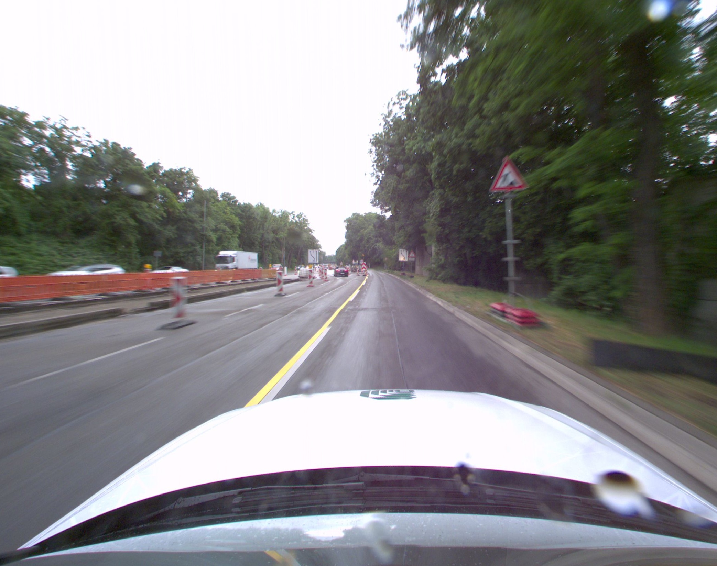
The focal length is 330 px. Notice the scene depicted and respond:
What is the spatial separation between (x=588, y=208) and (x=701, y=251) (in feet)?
13.6

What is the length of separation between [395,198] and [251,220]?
4014 cm

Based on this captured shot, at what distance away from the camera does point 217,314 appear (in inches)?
429

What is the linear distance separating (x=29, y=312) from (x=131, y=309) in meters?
3.14

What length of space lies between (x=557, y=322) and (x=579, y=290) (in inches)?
196

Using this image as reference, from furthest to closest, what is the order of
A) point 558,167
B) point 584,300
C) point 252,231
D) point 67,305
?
1. point 252,231
2. point 67,305
3. point 584,300
4. point 558,167

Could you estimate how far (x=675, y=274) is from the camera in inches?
308

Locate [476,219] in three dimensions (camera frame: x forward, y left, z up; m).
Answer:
(18.55, -6.84, 3.64)

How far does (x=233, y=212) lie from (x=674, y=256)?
64.8 m

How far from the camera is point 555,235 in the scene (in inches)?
494

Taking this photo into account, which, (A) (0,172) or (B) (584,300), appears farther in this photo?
(A) (0,172)

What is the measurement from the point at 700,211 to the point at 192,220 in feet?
152

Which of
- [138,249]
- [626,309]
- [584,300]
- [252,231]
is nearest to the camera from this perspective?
[626,309]

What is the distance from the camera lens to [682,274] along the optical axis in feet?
25.5

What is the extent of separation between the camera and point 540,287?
16.6 meters

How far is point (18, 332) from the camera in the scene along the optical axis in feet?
28.9

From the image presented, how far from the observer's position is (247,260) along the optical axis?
5256 cm

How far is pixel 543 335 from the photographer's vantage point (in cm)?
600

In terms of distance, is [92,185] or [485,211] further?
[92,185]

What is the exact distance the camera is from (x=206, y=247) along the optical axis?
158 feet

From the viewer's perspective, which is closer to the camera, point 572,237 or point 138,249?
point 572,237

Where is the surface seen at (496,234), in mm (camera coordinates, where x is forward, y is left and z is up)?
(14517, -6250, 2183)

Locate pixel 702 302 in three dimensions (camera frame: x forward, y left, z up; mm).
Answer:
(7646, -8507, -496)
